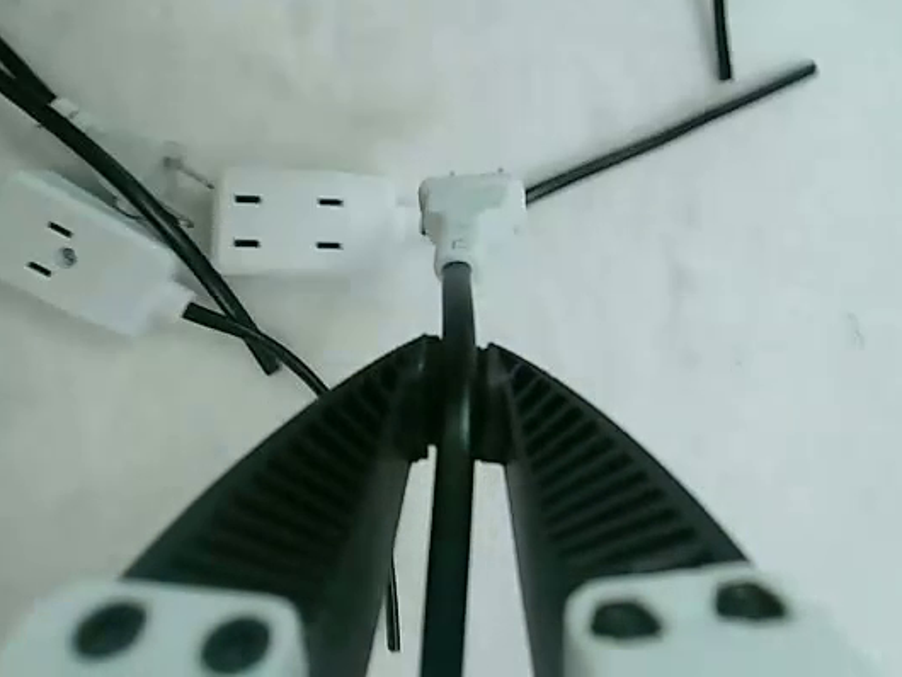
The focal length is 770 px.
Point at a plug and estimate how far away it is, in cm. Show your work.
Pixel: (57, 244)
Edge pixels: (59, 307), (114, 211)
Size in pixels = √((114 - 59)² + (307 - 211)²) = 111 px
True size ≈ 2.9 cm
Depth = focal length × true size / size in pixels = 770 × 2.9 / 111 = 20.1 cm
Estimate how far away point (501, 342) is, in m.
0.233
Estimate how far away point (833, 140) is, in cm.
24.2
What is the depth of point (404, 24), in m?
0.225
